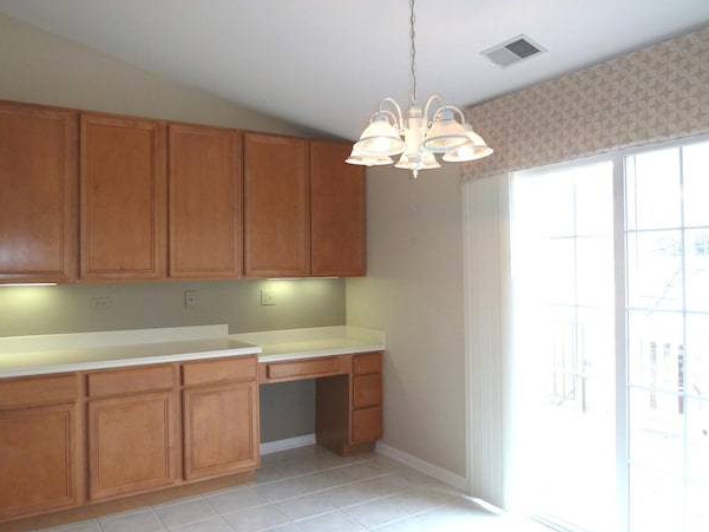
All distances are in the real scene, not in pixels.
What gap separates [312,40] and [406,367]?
238 cm

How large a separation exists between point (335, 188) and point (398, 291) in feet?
3.21

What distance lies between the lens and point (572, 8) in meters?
2.29

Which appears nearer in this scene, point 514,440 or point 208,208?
point 514,440

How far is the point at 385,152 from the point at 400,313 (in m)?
2.43

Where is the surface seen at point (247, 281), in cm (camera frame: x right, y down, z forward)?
(-85, 12, 426)

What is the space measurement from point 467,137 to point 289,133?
117 inches

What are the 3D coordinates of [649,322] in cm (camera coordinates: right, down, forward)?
(143, 28, 262)

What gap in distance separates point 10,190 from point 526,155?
300 cm

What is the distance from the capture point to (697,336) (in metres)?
2.43

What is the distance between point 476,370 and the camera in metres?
3.38

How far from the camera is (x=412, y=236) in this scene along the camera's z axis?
3992 mm

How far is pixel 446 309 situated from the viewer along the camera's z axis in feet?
12.1

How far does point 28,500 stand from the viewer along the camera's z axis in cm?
296

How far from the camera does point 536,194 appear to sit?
125 inches

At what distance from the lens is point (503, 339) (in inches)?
126

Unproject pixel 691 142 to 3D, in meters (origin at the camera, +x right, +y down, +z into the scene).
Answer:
(1.51, -0.55, 2.39)

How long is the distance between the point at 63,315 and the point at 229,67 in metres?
1.98

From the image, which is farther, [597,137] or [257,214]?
[257,214]

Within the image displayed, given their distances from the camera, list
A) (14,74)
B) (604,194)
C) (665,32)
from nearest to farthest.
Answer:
1. (665,32)
2. (604,194)
3. (14,74)

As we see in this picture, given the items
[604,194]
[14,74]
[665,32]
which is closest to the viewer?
[665,32]

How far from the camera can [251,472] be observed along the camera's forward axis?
371 centimetres

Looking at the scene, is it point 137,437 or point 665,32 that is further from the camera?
point 137,437
